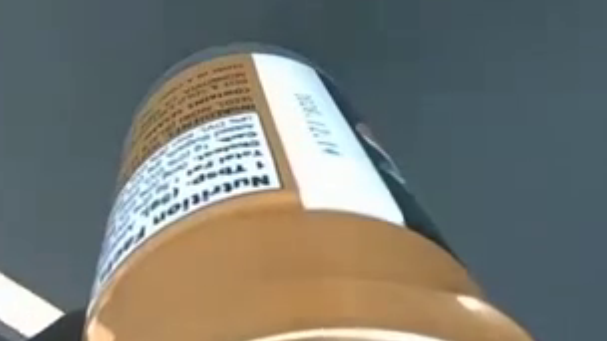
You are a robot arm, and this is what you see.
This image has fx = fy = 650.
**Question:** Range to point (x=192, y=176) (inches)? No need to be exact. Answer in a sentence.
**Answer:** I'd estimate 3in.

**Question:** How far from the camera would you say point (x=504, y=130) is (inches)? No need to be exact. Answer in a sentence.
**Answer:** It's 8in away.

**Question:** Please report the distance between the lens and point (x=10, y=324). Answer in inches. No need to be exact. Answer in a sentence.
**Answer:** It's about 9in away.

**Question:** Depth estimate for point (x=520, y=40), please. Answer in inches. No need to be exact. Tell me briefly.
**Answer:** Close to 8in.

